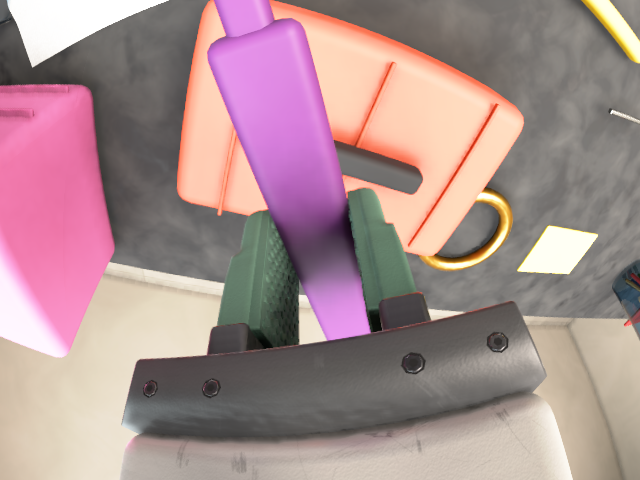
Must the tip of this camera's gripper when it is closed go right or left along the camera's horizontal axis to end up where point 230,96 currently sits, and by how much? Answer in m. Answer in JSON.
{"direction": "left", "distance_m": 0.025}

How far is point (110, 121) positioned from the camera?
0.841ft

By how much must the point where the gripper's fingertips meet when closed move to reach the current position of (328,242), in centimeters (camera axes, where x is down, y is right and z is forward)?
(0.3, 0.3, -1.0)

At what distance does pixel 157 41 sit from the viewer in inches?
8.39

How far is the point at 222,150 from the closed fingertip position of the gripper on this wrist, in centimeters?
11.9

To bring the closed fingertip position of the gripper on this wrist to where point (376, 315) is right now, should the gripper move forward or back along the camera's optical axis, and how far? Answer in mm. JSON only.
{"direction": "back", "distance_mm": 51}

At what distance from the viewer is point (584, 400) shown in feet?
5.28

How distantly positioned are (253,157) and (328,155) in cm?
2.3

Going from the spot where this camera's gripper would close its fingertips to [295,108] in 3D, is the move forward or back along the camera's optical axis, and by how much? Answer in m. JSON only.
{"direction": "back", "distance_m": 0.046}

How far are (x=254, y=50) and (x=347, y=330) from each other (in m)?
0.14

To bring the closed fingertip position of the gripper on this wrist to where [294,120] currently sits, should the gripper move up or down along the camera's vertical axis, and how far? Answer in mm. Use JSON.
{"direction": "up", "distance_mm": 32}

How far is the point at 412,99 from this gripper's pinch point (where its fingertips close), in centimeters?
12.1

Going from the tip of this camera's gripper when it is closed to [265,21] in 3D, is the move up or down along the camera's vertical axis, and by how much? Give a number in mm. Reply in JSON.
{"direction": "up", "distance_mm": 54}

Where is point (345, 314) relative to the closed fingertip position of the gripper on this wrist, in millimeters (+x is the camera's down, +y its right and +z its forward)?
(37, 12, 23)

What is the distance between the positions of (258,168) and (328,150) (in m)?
0.02

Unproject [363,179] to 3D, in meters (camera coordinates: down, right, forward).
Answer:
(-0.040, 0.028, 0.211)

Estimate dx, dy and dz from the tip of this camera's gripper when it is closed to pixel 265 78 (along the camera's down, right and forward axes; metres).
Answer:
(-0.041, -0.015, -0.052)

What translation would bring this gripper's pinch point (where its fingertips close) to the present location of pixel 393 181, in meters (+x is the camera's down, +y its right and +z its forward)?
(-0.037, 0.049, 0.080)

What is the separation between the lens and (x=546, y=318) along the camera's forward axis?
201.8cm

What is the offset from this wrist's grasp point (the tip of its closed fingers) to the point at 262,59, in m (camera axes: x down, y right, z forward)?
(-0.045, -0.015, -0.056)
